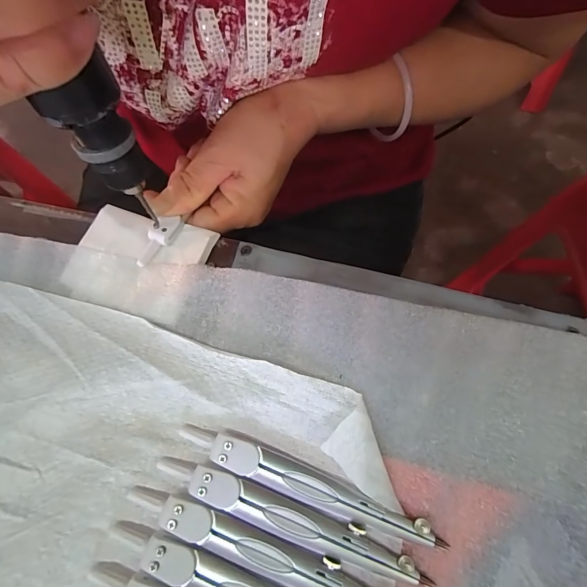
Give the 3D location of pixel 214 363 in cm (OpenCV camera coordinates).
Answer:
(-4.2, 3.7, 18.3)

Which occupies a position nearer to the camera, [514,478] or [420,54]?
[514,478]

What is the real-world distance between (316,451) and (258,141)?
0.178m

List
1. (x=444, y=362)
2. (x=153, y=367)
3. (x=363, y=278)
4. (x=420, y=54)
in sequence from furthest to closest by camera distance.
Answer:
(x=420, y=54) → (x=363, y=278) → (x=153, y=367) → (x=444, y=362)

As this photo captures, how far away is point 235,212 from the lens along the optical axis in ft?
0.738

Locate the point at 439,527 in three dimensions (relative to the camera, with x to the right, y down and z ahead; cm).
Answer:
(6.6, 10.6, 15.7)

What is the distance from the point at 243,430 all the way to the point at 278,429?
0.018m

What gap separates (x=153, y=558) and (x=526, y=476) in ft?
0.555

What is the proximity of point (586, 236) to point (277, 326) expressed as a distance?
0.496 metres

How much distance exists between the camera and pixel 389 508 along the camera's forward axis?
15.8 cm

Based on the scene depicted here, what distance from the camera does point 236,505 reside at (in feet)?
0.522

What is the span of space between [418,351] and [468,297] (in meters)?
0.070

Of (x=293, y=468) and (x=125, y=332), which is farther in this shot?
(x=125, y=332)

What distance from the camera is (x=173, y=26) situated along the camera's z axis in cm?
19.0

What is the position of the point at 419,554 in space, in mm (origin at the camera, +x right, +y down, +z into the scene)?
(56, 116, 154)

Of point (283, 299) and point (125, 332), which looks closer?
point (283, 299)

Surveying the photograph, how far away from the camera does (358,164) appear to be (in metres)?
0.312

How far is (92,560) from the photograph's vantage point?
6.17 inches

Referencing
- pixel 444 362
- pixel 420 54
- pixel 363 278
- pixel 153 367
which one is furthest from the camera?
pixel 420 54

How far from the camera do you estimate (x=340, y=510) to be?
159mm

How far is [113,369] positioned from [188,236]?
0.092 metres

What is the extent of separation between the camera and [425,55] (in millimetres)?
243

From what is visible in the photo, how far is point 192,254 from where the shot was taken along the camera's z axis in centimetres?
21.6
